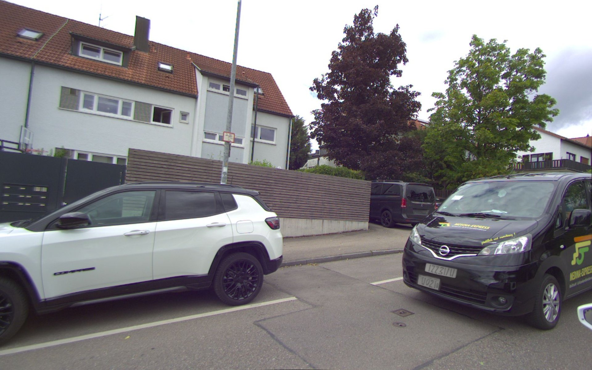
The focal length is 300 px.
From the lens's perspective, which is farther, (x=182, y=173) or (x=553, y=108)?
(x=553, y=108)

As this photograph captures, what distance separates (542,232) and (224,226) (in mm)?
4104

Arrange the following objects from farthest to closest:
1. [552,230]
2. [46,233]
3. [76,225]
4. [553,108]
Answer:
[553,108]
[552,230]
[76,225]
[46,233]

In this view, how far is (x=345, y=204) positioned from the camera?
1128 cm

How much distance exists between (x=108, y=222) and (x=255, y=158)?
44.8 ft

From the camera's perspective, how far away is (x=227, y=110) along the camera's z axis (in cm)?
642

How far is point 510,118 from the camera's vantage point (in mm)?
15138

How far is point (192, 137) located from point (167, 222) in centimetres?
1333

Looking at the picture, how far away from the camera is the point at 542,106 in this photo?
1675 cm

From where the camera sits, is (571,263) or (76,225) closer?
(76,225)

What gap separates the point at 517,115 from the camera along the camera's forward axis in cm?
1674

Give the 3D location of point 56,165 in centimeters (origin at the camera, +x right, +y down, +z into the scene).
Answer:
(-558, -49, 701)

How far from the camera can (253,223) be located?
4.36 metres

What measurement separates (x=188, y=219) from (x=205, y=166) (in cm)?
503

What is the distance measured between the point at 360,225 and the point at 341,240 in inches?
113

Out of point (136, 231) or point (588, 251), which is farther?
point (588, 251)

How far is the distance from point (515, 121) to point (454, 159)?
3.69 metres

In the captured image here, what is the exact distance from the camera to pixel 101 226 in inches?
135

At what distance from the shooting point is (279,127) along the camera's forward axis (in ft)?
61.8

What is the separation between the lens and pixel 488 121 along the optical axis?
1681 cm

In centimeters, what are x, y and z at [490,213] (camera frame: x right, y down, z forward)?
(300, 40, 473)

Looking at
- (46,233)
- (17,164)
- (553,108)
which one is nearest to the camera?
(46,233)

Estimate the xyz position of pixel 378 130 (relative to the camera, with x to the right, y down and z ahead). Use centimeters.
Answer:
(450, -301, 1694)
